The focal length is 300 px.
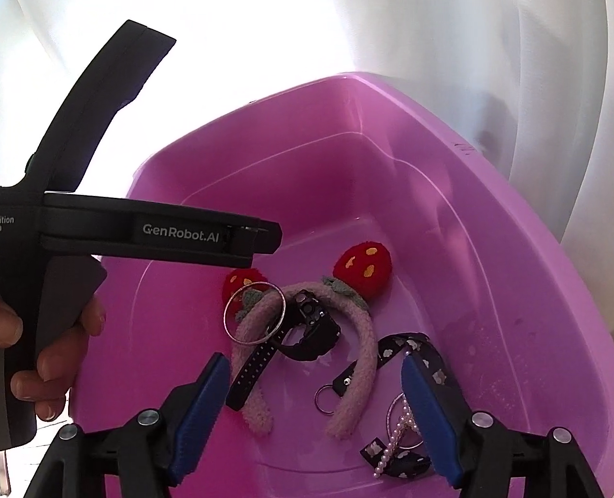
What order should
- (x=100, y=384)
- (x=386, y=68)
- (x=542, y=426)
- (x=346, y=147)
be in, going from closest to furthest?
(x=542, y=426)
(x=100, y=384)
(x=386, y=68)
(x=346, y=147)

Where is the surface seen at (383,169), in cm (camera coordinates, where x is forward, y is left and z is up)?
(26.9, -7.2, 7.7)

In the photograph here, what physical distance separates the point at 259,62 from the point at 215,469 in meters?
0.368

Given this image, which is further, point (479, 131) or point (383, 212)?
point (383, 212)

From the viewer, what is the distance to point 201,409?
0.077 m

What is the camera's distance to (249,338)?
286mm

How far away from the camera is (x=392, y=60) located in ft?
0.703

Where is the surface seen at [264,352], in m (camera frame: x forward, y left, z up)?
(0.278, 0.043, -0.101)

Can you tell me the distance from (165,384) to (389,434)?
190 millimetres

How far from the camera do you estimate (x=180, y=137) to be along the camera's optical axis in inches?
10.63

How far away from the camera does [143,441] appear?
2.20 inches

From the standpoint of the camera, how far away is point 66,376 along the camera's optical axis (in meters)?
0.106

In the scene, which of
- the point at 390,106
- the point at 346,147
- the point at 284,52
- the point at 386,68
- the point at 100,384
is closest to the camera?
the point at 100,384

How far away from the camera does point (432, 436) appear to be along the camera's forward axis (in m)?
0.070

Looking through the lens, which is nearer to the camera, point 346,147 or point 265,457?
point 265,457

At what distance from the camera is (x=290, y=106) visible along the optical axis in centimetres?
26.9

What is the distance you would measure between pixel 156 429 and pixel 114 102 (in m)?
0.111

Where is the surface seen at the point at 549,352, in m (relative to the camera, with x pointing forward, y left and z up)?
(0.088, -0.102, -0.039)

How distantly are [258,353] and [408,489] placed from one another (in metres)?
0.192

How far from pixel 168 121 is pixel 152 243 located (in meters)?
0.273

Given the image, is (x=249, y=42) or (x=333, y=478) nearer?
(x=333, y=478)

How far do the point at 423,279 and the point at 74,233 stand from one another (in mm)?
252

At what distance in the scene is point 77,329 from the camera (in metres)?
0.108
